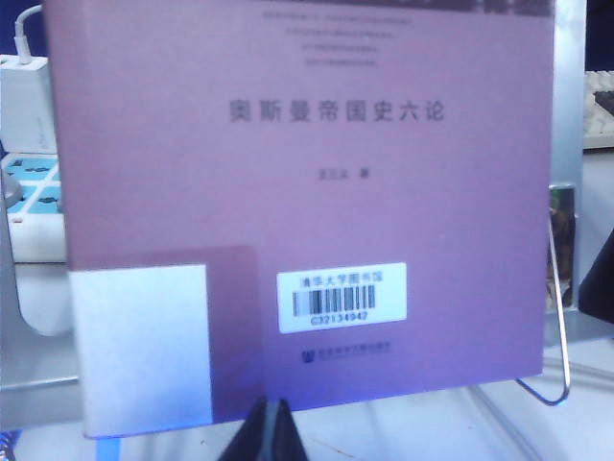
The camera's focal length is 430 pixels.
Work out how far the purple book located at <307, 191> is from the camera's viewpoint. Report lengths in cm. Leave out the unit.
12.6
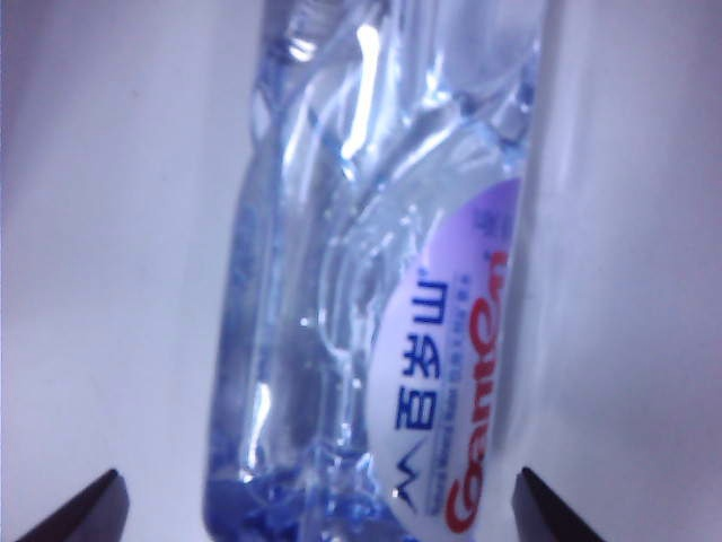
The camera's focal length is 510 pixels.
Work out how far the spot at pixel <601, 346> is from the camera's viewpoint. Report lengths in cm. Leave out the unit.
12.4
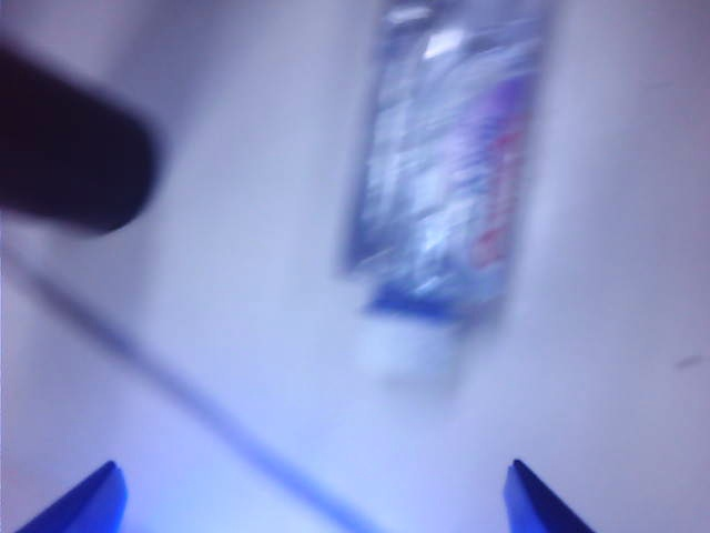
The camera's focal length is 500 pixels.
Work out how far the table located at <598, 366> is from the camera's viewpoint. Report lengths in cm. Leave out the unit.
18.5
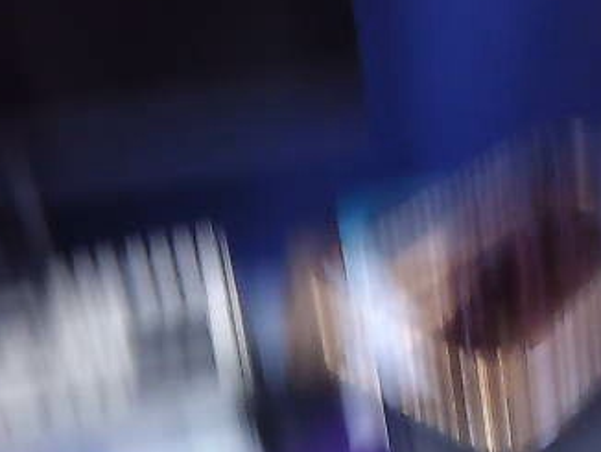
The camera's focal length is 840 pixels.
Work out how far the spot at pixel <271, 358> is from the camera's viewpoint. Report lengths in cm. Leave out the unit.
64.6
